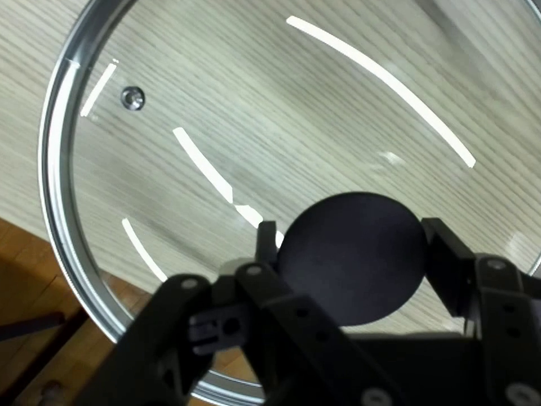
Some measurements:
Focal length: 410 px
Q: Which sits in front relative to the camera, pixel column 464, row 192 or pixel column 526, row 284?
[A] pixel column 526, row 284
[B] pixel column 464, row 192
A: A
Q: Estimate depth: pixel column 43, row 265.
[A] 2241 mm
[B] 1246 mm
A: B
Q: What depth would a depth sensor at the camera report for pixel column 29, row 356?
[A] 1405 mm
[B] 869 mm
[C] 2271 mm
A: A
